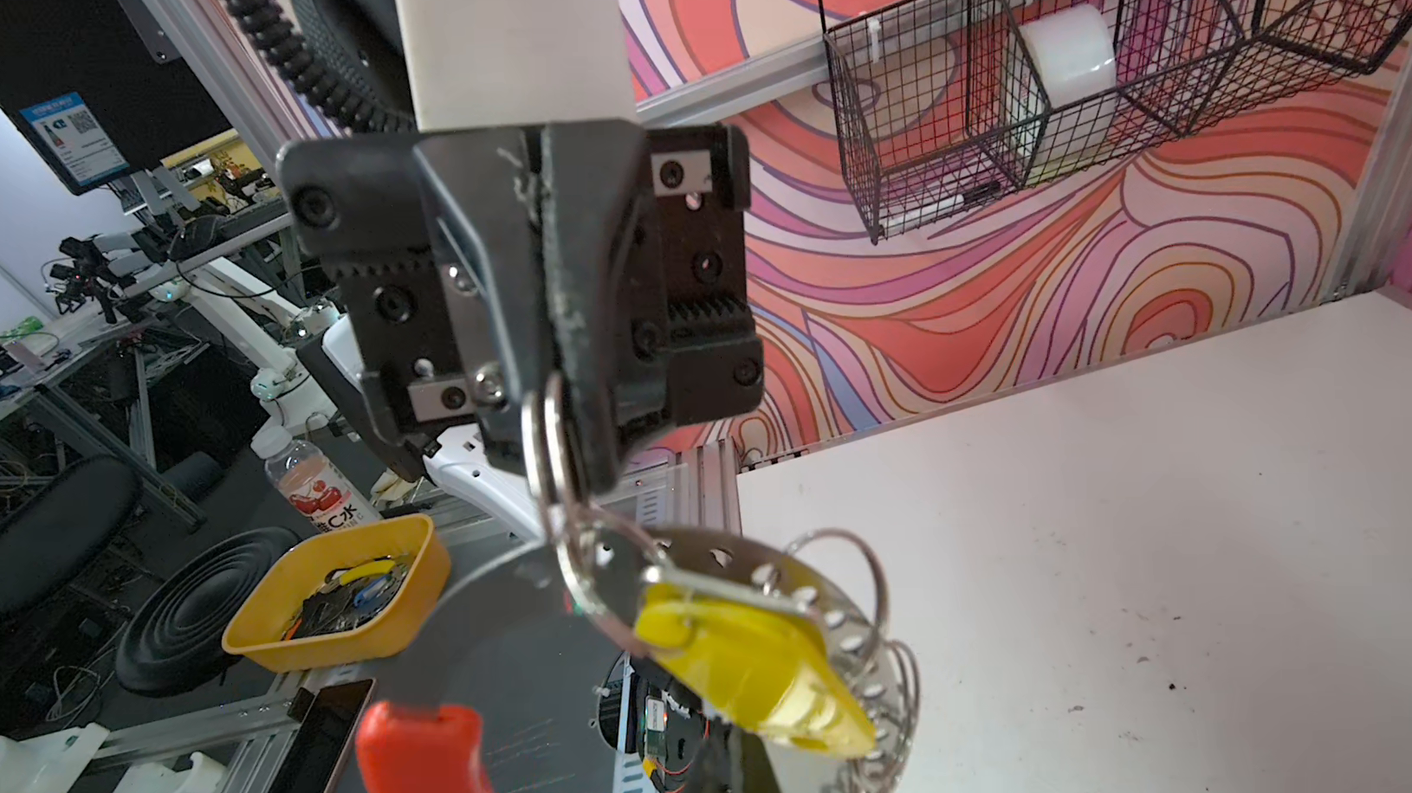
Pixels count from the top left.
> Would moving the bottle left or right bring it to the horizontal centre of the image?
right
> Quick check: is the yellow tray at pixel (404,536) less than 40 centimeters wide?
Yes
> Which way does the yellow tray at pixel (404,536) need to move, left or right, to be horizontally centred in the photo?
right
